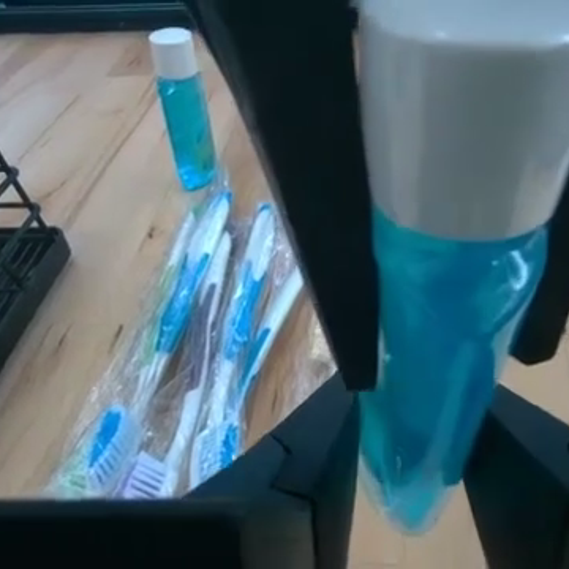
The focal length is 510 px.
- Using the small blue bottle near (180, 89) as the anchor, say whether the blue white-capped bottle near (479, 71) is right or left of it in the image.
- right
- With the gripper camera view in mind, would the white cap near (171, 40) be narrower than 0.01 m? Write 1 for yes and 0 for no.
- 0
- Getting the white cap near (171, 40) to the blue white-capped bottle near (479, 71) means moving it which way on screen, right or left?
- right
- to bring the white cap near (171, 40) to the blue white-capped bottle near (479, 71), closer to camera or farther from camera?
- closer
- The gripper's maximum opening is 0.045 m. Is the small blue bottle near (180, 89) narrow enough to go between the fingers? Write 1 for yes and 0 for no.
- 1
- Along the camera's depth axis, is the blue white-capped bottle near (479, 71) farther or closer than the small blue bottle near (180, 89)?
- closer
